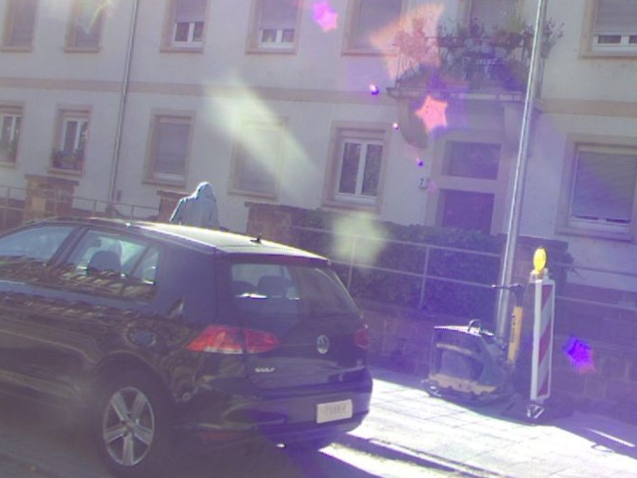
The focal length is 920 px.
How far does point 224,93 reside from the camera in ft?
69.1

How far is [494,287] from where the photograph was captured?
1087cm

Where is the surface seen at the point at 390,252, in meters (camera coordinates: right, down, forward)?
(0.88, 0.16, 11.16)

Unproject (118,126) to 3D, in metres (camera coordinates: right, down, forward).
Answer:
(-4.65, -2.57, 23.17)

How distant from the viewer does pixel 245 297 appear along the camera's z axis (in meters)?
5.65

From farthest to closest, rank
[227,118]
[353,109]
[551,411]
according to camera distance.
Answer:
[227,118] → [353,109] → [551,411]

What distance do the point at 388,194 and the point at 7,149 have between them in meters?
12.2

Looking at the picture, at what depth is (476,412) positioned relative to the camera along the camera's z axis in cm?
837

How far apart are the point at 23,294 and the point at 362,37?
13.5 meters

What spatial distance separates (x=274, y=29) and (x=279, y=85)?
1336mm

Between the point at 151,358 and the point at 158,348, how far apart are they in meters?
0.09

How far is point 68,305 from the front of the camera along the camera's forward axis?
19.8ft

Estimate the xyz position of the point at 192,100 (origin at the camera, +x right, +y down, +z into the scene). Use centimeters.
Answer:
(-275, -301, 2167)

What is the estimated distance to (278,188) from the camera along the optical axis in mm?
19784

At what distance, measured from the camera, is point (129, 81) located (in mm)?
23087

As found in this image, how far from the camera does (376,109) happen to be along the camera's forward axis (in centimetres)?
1832

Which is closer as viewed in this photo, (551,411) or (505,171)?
(551,411)

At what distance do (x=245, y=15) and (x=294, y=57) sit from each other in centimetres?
179

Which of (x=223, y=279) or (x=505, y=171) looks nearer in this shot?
(x=223, y=279)

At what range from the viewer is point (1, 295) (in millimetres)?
6475

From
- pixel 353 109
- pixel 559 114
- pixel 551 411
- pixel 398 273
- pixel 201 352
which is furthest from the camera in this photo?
pixel 353 109

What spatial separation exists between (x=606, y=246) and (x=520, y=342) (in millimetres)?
6985

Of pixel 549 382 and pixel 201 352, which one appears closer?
pixel 201 352
